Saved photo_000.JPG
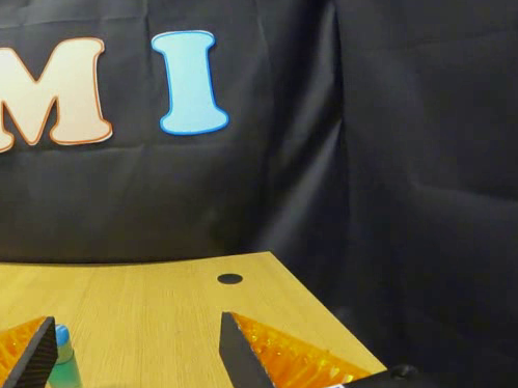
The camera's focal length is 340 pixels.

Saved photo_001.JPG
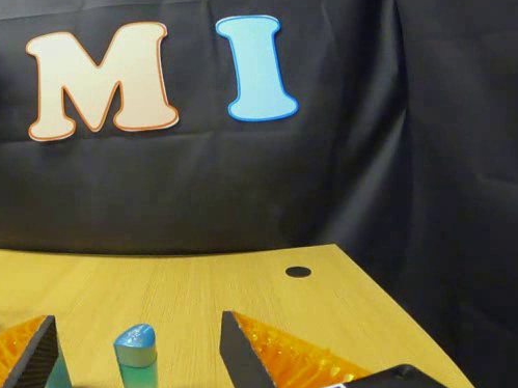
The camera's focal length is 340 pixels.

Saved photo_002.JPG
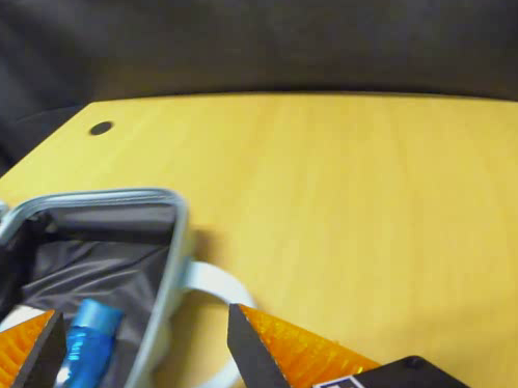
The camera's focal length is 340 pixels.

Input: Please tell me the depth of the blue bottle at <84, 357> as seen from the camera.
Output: It's about 21.9 centimetres away.
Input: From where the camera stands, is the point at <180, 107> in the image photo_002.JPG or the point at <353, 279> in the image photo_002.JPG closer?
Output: Going with the point at <353, 279> in the image photo_002.JPG.
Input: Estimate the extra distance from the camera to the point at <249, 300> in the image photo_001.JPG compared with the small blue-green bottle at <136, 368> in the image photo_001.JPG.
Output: Close to 34.4 centimetres.
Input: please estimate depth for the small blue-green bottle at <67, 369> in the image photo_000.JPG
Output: 25.1 centimetres.
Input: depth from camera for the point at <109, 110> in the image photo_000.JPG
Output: Maybe 71.4 centimetres.
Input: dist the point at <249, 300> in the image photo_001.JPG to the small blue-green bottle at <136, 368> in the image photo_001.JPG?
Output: It comes to 35.8 centimetres.
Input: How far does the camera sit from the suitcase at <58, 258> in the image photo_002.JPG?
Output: I'd say 33.7 centimetres.
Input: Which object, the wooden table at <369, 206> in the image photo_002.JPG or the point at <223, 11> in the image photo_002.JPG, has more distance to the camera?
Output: My answer is the point at <223, 11> in the image photo_002.JPG.
